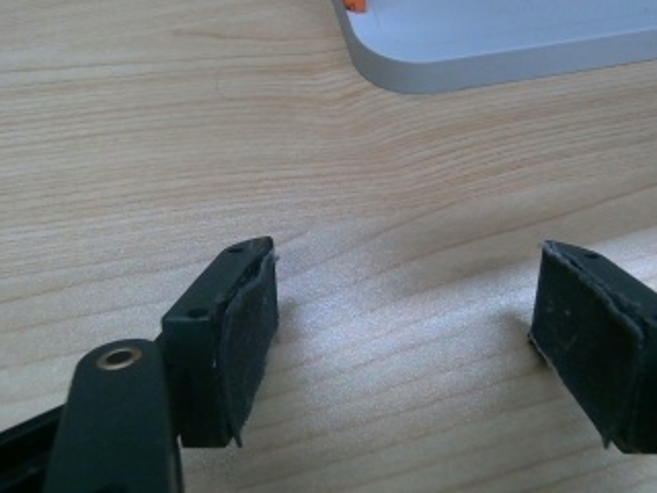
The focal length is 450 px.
The camera is separated from the white two-level shelf at <545, 40> by 5.5 in.
The depth of the spot at pixel <512, 226> is 4.6 in.
The distance from the camera to the spot at pixel <11, 77> comes out to 6.3 in.
When the spot at pixel <210, 411> and the spot at pixel <292, 282> are compared by distance to the camera, the closer is the spot at pixel <210, 411>.
The camera is separated from the spot at pixel <341, 442> by 3.7 in.
The depth of the spot at pixel <491, 249> is 4.5 in.
